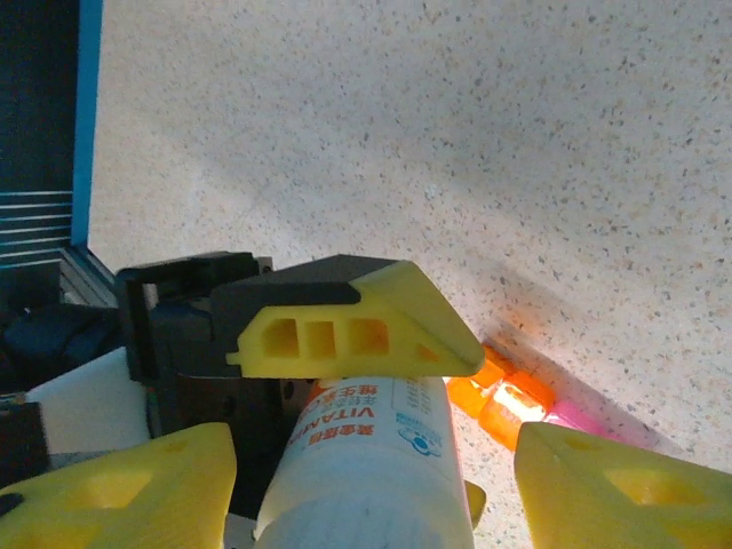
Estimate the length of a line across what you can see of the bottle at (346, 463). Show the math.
Actual span ≈ 3.8 cm
Edge pixels: (280, 463), (458, 463)
Apparent span = 458 − 280 = 178 px
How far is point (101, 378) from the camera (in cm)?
12.7
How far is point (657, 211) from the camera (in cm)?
22.0
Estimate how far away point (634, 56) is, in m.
0.21
